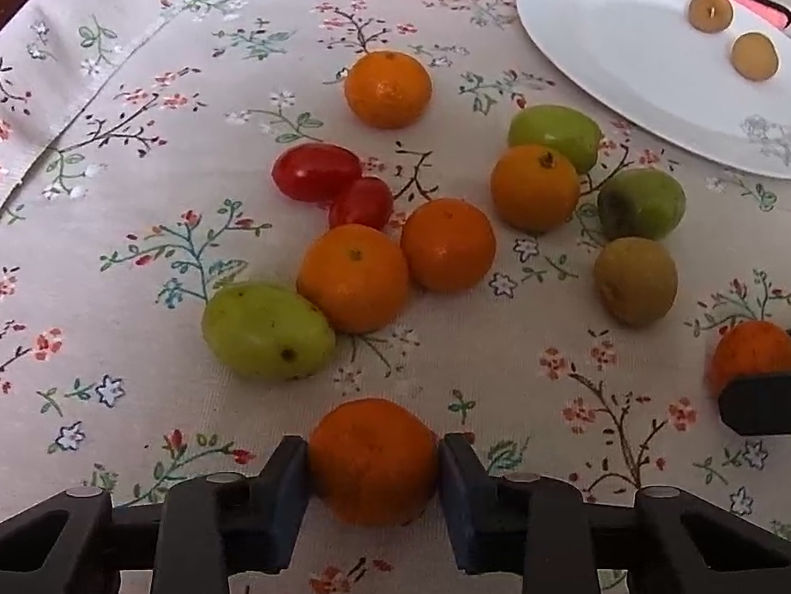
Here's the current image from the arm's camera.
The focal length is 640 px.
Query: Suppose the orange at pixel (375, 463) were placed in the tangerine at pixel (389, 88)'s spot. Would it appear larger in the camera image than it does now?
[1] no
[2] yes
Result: 1
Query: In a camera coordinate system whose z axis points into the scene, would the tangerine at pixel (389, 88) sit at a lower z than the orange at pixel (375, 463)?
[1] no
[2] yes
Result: 1
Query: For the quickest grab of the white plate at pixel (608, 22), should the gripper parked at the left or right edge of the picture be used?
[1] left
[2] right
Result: 2
